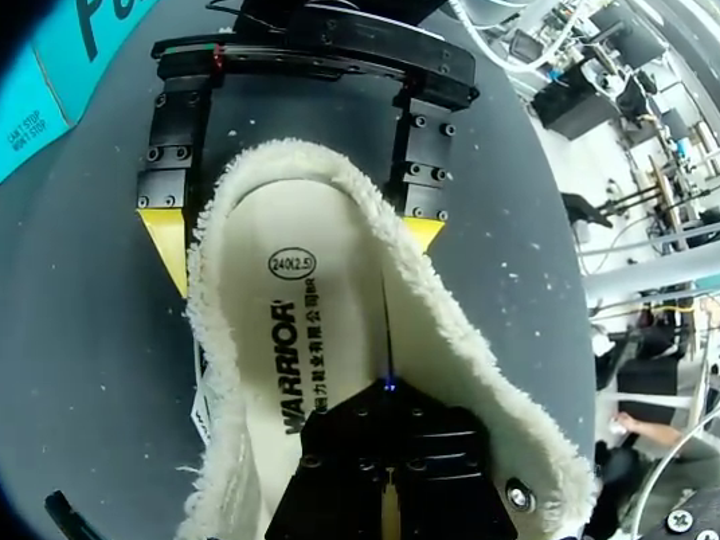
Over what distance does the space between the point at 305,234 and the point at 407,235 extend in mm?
37

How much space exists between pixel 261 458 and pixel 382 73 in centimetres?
15.9

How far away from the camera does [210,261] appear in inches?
3.16

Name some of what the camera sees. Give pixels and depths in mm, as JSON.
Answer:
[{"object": "printed insole", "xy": [301, 343], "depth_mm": 101}]

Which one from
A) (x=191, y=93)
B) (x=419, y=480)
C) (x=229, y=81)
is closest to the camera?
(x=419, y=480)

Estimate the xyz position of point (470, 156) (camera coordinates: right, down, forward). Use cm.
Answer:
(7.9, -8.4, 18.4)

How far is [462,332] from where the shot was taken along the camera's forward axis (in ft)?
0.259

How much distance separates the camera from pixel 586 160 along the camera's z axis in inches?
69.50

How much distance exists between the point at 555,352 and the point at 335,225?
18.9 cm

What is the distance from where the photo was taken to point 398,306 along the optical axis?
10.1 centimetres

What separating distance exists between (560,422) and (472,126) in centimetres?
25.3

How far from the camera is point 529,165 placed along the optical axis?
211 mm

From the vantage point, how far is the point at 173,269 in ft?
0.288

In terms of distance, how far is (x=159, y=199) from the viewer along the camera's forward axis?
0.255 feet

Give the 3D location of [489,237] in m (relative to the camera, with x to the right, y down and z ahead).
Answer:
(0.084, -0.022, 0.172)

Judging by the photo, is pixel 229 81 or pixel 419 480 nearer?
pixel 419 480

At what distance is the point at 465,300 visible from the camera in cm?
15.4

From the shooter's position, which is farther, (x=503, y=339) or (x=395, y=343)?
(x=503, y=339)
